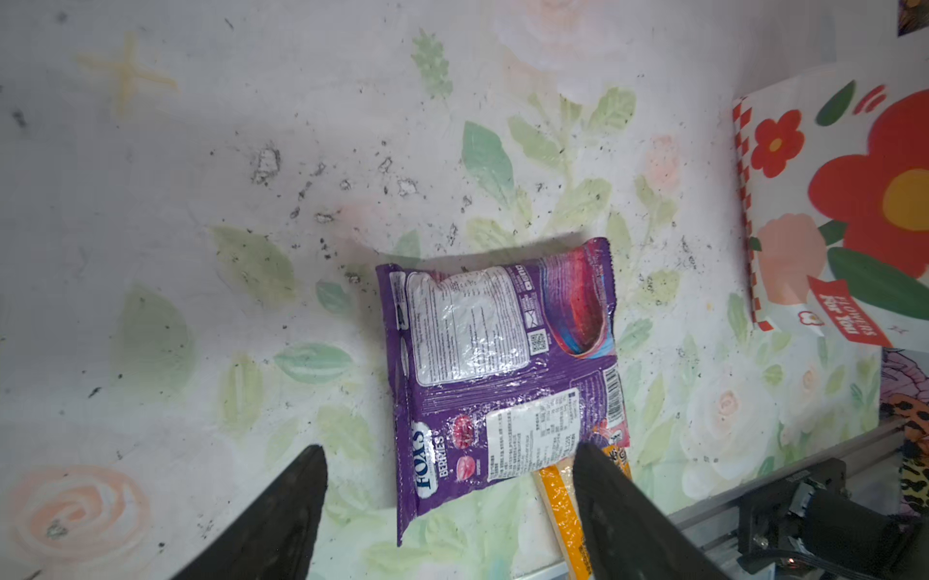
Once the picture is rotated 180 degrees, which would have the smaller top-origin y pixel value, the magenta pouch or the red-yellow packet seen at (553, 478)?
The red-yellow packet.

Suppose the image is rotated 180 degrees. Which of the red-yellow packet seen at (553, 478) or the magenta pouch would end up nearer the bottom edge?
The magenta pouch.

